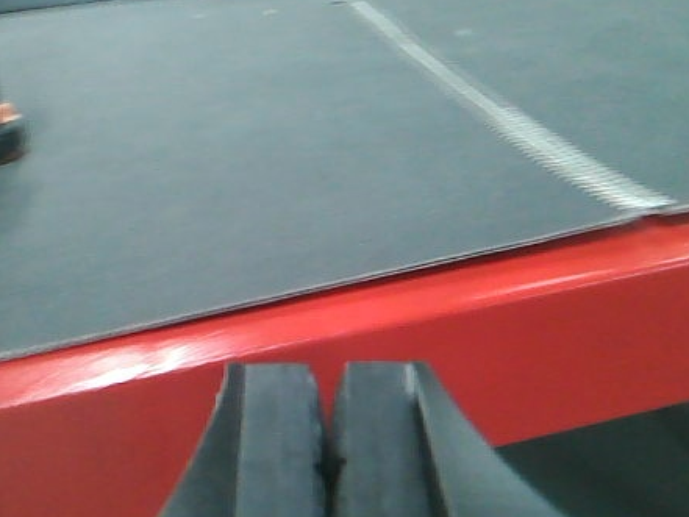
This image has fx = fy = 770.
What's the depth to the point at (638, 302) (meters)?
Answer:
about 0.368m
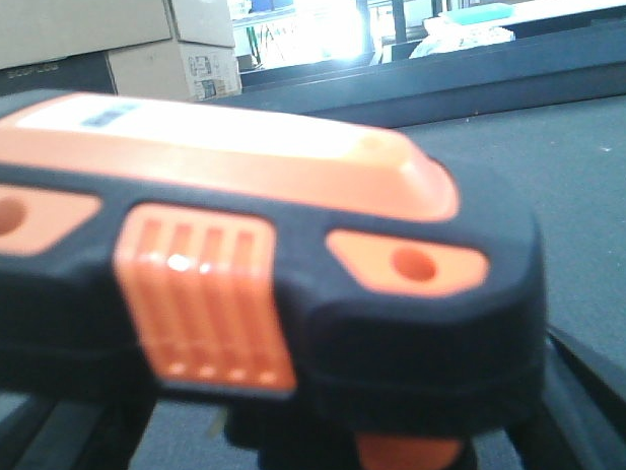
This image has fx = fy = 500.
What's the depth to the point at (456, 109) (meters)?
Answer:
about 0.670m
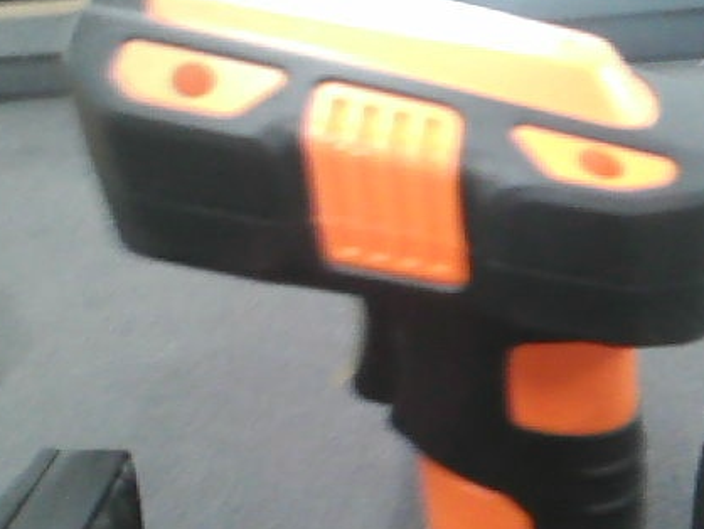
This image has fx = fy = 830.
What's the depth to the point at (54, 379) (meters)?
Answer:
about 0.391m
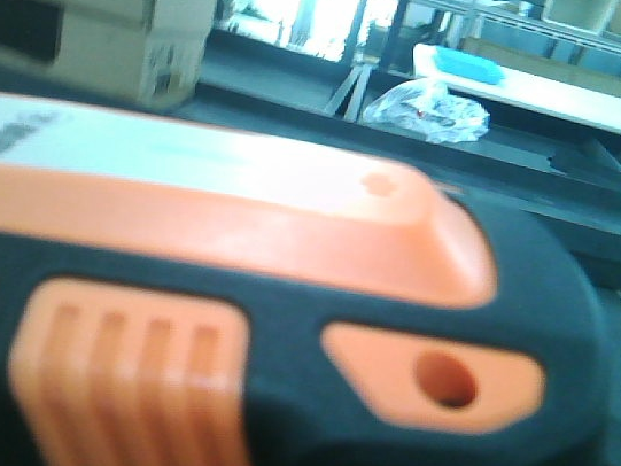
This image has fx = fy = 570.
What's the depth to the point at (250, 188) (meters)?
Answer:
about 0.074m
